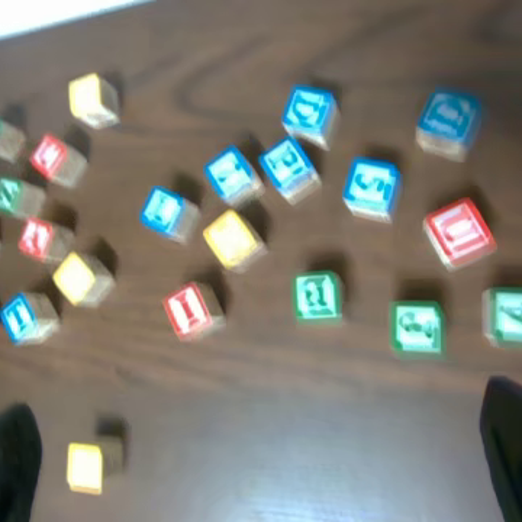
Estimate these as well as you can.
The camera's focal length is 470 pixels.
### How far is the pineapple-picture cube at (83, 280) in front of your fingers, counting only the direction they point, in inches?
About 10.5 in, forward only.

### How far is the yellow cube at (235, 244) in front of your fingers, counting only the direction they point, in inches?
About 9.6 in, forward only.

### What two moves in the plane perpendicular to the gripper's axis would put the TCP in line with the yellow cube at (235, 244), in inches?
The sideways and vertical offset from the gripper's axis to the yellow cube at (235, 244) is 0.3 in to the left and 2.4 in down.

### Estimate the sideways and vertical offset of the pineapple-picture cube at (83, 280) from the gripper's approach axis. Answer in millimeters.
It's 133 mm to the left and 104 mm down in the gripper's frame.

